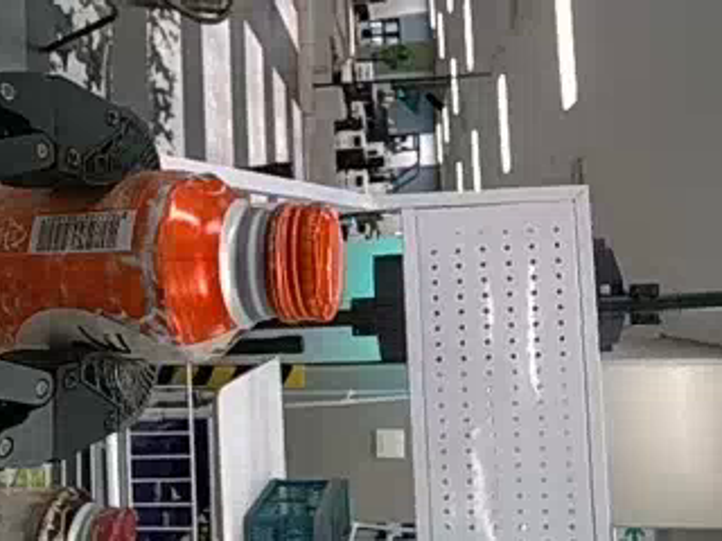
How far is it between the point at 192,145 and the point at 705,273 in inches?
111.30

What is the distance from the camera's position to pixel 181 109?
281.2 centimetres

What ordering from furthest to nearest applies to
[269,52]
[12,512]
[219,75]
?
[269,52] → [219,75] → [12,512]

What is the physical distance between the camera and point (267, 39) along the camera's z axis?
4.88 m

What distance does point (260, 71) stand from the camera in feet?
14.91

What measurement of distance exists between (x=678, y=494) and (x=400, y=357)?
1424mm

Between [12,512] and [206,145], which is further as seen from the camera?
[206,145]

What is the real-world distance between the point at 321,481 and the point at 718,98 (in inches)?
94.29

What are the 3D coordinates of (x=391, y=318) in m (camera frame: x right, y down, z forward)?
(0.085, 0.139, 1.416)

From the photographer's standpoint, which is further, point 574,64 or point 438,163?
point 438,163

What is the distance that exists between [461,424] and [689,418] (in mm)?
2006

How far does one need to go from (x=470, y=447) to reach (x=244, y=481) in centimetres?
100.3

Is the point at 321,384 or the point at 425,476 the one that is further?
the point at 321,384

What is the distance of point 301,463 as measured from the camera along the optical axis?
216.6cm

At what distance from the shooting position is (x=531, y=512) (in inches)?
20.04

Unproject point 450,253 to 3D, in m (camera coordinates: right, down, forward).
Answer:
(0.092, -0.018, 0.518)

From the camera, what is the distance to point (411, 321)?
518 millimetres

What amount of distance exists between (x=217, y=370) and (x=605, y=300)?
1627 mm

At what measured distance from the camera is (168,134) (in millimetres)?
2613

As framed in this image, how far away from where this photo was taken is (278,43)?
537.7 centimetres

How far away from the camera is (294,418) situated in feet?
7.13

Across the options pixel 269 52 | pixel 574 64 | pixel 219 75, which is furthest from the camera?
pixel 269 52

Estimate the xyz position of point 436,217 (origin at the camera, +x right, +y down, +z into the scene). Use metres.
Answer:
(0.078, -0.056, 0.520)
